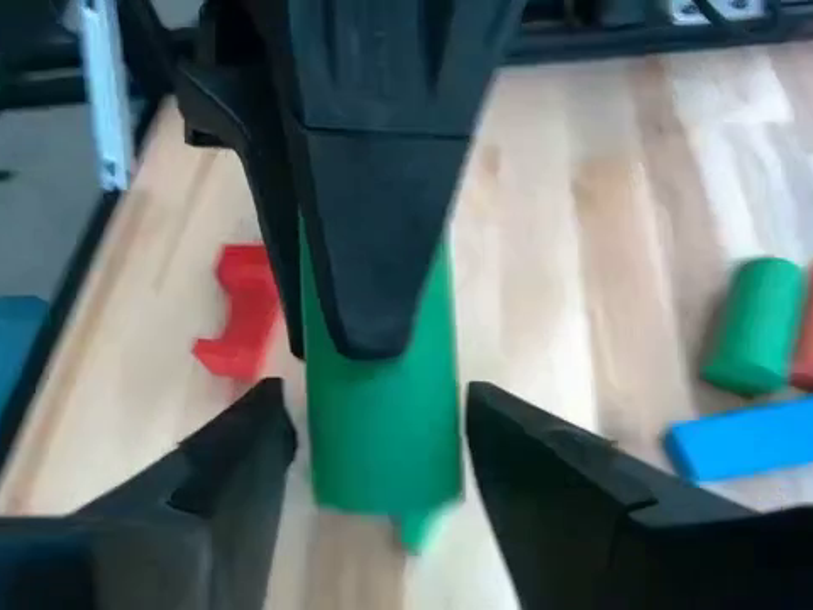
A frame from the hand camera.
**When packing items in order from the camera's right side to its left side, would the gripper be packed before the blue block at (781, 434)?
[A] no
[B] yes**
A

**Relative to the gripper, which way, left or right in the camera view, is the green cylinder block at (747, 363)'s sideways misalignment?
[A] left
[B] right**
B

